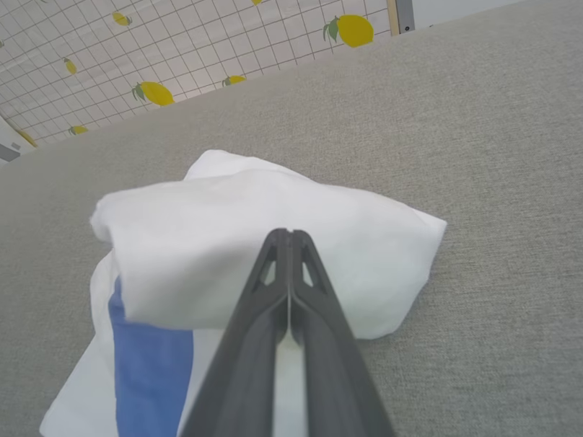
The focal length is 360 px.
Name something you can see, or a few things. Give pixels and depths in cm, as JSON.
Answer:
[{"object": "garment", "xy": [218, 250], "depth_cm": 10.5}]

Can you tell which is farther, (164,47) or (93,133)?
(164,47)

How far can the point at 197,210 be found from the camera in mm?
113

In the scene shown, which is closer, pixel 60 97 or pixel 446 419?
pixel 446 419

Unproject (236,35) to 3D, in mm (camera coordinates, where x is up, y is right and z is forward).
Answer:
(468, -140, 888)

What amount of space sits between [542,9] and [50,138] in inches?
53.22

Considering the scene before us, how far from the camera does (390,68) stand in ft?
1.144

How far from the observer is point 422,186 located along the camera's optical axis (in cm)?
23.1

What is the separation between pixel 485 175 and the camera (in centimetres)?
22.2

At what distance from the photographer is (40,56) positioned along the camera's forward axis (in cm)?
96.5

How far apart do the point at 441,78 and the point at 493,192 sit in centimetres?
14.2

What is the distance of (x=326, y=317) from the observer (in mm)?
73

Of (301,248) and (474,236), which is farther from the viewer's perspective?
(474,236)

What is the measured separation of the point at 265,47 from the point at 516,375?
92.3 centimetres

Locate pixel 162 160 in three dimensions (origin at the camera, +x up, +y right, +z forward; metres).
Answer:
(0.060, -0.133, 0.363)

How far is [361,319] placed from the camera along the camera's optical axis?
152 millimetres

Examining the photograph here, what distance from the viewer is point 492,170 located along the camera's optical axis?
0.730ft

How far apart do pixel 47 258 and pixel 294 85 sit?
0.301 m
